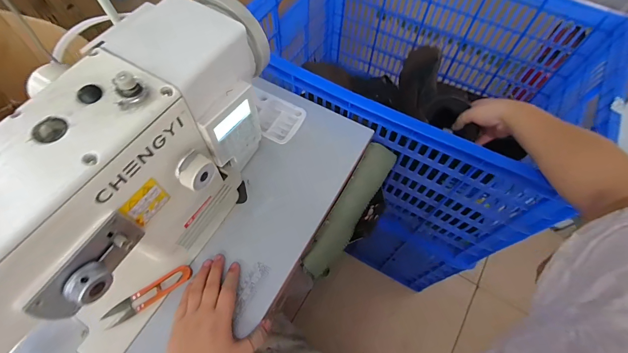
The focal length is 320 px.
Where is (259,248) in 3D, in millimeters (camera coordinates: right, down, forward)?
(-104, 137, 614)

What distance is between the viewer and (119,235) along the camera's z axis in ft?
1.044

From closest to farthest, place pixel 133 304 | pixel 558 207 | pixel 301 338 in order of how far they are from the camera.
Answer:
pixel 133 304
pixel 558 207
pixel 301 338

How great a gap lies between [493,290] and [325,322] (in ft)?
2.051

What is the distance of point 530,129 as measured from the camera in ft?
1.532

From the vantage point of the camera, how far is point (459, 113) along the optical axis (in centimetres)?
59.1

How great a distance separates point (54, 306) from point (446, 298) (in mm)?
1245

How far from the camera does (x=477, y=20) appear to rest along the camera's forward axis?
0.772 m

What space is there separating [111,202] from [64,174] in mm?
47

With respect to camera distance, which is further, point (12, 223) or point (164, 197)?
point (164, 197)

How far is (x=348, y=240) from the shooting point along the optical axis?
0.516 m

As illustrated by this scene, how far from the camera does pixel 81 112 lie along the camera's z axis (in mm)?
283

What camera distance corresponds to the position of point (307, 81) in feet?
1.804

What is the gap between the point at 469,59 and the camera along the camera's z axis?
852 mm

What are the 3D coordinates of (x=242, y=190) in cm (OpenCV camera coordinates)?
(-11.2, 2.3, 50.2)

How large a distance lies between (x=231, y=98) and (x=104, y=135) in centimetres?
13.7

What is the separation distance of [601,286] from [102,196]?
42.5 cm

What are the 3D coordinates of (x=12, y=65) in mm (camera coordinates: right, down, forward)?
(-860, -318, 919)

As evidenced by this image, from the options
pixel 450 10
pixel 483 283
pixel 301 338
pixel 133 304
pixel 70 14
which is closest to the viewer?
pixel 133 304

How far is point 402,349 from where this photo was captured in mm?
1221

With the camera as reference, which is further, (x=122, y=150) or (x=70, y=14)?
(x=70, y=14)

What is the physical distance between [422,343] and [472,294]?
0.266 metres

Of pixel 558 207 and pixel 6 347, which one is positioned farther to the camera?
pixel 558 207
